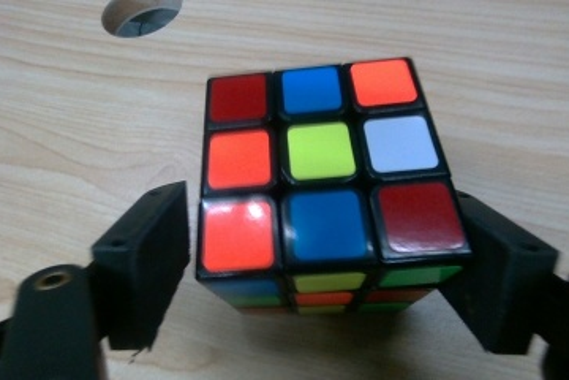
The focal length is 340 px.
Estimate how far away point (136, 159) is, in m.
0.155
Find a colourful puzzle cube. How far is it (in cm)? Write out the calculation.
Location: (332, 236)
Edges: (200, 203), (449, 179)
Size in pixels = √((449 - 200)² + (203 - 179)²) = 250 px
Real size ≈ 4.8 cm
Depth = focal length · real size / size in pixels = 340 · 4.8 / 250 = 6.5 cm
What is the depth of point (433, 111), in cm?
14.9
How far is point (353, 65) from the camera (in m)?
0.080
